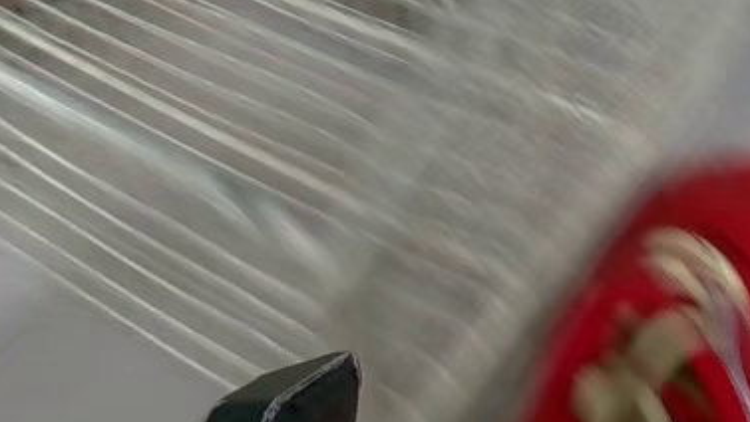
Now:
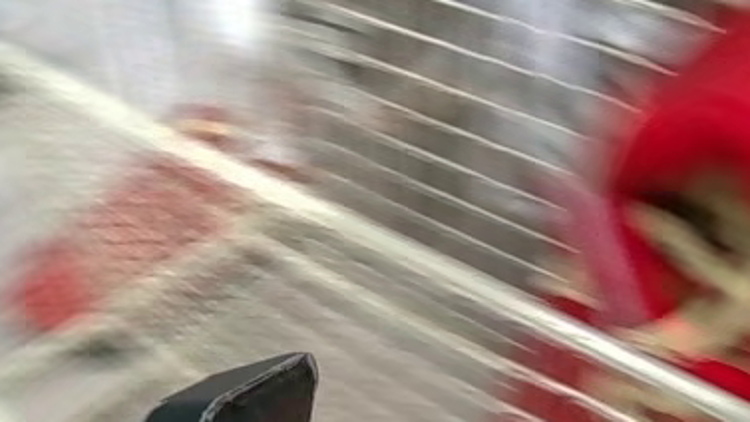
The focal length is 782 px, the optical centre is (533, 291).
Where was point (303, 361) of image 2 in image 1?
on the gripper
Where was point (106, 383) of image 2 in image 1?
out of view
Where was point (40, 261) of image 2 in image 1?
out of view
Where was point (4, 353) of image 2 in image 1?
out of view
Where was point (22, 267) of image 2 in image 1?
out of view
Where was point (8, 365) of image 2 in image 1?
out of view
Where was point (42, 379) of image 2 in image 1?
out of view
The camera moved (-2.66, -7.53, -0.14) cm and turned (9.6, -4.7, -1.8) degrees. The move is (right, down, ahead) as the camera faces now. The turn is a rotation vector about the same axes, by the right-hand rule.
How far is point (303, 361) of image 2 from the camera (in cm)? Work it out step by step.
Same point in image 1: it moves with the camera, so can't triangulate
Depth by eye: about 9.7 cm
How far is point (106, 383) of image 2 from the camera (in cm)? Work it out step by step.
Same point in image 1: out of view, so can't triangulate
Depth by eye: about 31.9 cm
